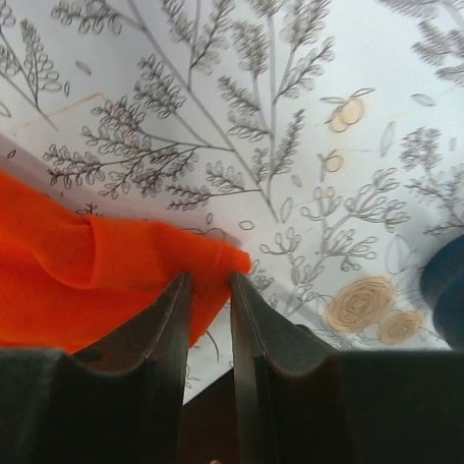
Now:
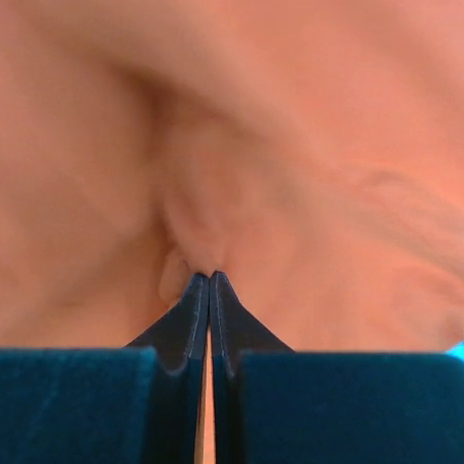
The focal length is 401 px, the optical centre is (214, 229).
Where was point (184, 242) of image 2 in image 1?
moved
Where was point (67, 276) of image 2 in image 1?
out of view
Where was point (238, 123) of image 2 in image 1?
out of view
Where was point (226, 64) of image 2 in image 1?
out of view
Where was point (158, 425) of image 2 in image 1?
on the gripper
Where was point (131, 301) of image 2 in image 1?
out of view
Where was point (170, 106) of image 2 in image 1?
out of view
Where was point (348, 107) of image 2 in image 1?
out of view
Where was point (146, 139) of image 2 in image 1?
out of view
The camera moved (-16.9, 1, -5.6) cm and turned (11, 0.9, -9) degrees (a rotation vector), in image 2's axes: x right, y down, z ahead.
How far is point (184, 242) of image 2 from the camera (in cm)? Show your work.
Same point in image 1: it moved, so can't triangulate
Estimated depth ≈ 15.4 cm
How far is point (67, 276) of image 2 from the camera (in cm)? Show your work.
Same point in image 1: out of view, so can't triangulate
Estimated depth ≈ 16.3 cm
